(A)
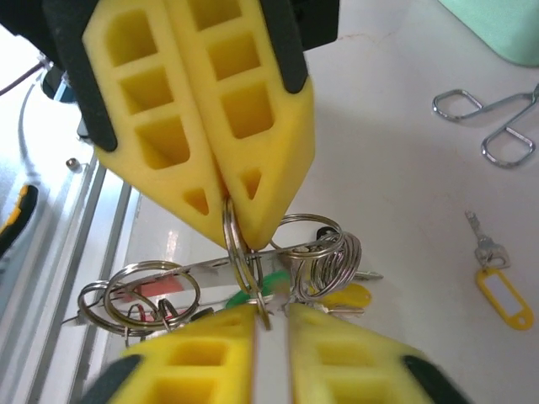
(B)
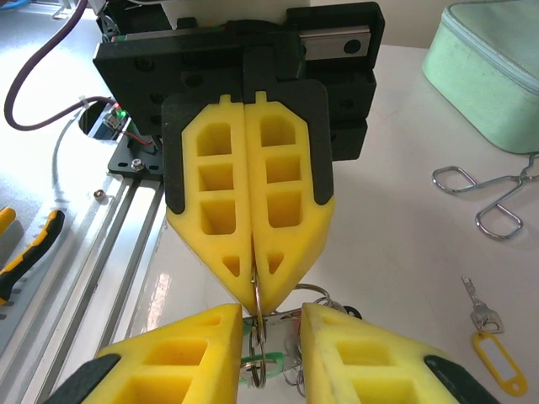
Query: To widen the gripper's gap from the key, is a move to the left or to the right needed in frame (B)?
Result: Left.
